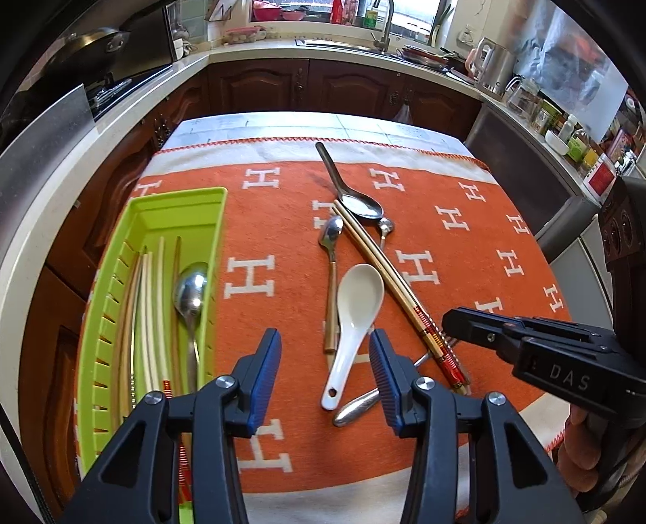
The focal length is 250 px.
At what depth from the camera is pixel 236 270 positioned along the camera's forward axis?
227 millimetres

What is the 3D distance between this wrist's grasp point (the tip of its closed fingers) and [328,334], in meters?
0.074

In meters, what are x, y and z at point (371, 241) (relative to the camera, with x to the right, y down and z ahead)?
(0.051, -0.034, 0.252)

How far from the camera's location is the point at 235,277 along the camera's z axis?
22.3 cm

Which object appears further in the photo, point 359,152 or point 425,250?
point 359,152

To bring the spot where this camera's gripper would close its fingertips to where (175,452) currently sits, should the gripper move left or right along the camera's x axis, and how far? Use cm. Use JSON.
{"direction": "left", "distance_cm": 4.9}

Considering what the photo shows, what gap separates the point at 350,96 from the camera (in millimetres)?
745

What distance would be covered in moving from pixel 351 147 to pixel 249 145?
0.163 metres

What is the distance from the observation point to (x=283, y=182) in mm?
300

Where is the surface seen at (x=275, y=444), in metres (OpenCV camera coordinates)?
(-0.035, 0.128, 0.153)

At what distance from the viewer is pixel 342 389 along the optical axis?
18.2 centimetres

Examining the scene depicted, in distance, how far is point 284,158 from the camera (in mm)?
330

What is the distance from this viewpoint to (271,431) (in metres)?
0.158

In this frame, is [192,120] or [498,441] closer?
[498,441]

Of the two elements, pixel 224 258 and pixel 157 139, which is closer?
pixel 224 258

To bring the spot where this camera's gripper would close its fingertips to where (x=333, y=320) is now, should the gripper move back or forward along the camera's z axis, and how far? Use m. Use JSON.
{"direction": "forward", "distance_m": 0.078}

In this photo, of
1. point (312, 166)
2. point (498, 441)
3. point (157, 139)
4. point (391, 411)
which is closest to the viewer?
point (498, 441)

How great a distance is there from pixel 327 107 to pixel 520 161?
2.428ft

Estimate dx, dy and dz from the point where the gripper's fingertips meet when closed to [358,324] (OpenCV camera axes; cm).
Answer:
(3.2, 0.7, 7.5)

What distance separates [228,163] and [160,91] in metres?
0.293

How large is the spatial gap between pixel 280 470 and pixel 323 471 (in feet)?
0.108

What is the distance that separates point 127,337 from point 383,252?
0.264 metres

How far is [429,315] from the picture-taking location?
225 mm

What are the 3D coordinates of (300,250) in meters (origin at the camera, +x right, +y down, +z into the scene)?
(-0.020, -0.023, 0.248)

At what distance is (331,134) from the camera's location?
0.395 m

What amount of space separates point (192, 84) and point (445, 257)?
79.3 cm

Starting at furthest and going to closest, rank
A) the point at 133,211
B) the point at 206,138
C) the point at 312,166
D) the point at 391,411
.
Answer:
the point at 206,138
the point at 312,166
the point at 133,211
the point at 391,411
